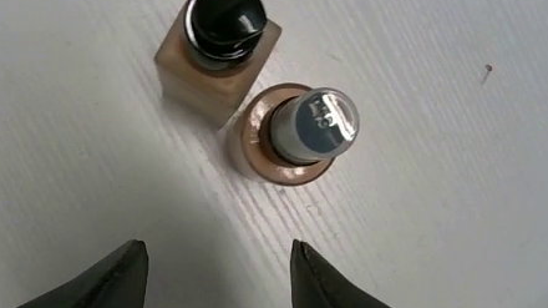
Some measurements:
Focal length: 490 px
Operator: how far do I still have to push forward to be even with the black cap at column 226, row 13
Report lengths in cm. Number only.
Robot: 3.2
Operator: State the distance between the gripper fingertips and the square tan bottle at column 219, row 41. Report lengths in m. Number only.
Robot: 0.062
